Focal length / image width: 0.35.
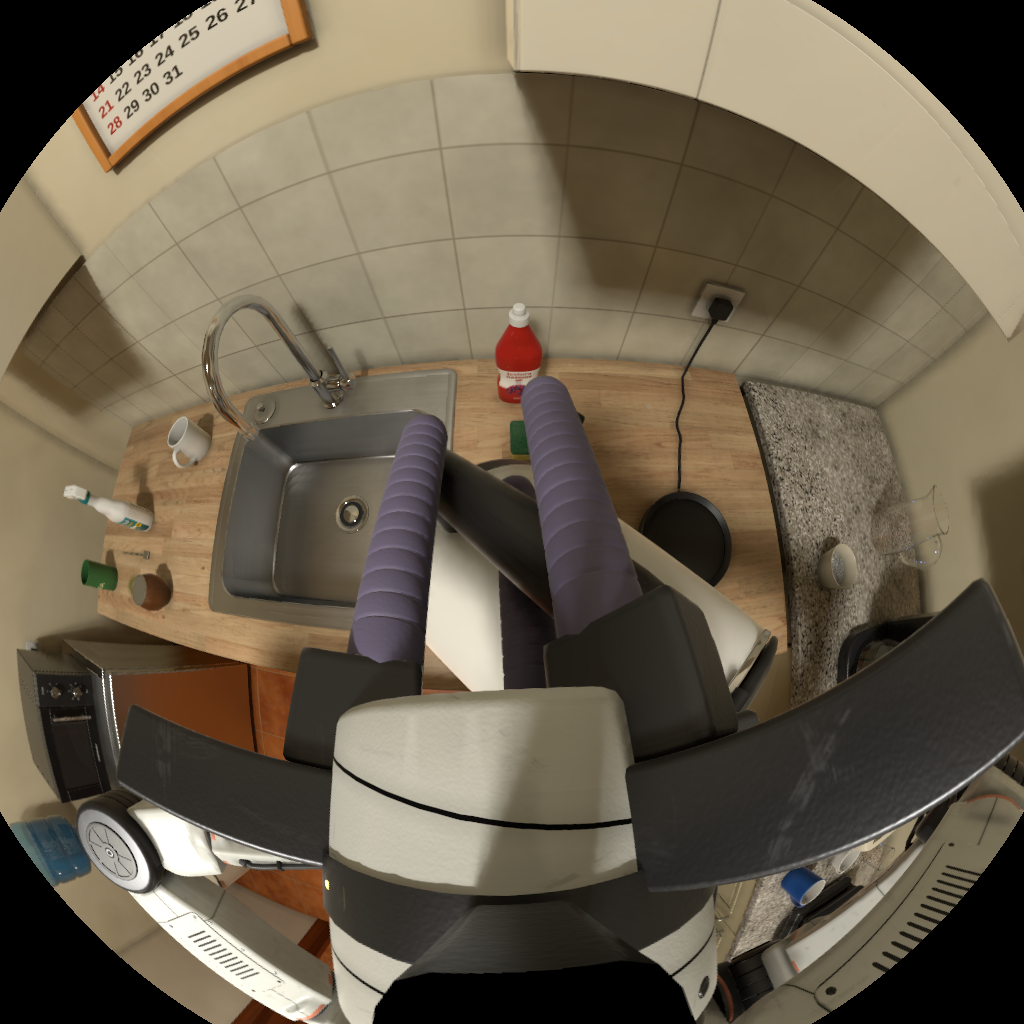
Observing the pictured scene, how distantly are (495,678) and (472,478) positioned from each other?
0.325 ft

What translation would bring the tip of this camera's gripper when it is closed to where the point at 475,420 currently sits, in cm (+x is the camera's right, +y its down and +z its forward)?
(-6.1, -13.8, 50.7)

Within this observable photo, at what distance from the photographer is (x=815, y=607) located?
53.1 cm

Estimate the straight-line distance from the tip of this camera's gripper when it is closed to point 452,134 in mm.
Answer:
430

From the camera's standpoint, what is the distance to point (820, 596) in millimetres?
536

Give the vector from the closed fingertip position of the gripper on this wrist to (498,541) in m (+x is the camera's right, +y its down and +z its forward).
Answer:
(0.003, 0.038, -0.042)

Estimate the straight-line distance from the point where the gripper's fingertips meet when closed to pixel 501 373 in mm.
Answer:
479

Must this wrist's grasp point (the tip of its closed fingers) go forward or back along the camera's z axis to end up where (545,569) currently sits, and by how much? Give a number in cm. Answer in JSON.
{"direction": "back", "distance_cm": 5.4}

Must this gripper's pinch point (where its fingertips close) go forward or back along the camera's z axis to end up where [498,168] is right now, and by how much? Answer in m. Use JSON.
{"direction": "forward", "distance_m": 0.161}

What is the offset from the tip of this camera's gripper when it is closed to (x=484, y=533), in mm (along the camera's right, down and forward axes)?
(-1, 37, -37)

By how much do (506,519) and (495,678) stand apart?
0.318 feet

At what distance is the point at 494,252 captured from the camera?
43.6 cm

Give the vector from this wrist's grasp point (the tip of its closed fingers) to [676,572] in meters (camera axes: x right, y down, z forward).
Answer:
(0.085, 0.059, 0.018)

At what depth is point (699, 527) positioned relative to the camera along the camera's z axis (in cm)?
56.6

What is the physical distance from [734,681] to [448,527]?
0.503ft

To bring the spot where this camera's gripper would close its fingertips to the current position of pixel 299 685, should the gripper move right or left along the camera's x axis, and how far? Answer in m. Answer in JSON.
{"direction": "left", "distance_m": 0.032}

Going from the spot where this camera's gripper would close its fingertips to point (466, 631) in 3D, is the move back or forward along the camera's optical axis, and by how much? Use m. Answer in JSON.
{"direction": "forward", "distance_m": 0.032}

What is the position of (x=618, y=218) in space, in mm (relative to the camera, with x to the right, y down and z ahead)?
(149, -411, 367)

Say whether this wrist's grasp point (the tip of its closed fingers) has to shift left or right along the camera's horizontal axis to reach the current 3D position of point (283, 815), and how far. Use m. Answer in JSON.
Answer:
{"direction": "left", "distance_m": 0.029}

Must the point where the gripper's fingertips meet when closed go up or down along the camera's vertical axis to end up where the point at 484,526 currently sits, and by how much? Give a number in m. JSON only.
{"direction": "down", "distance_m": 0.035}
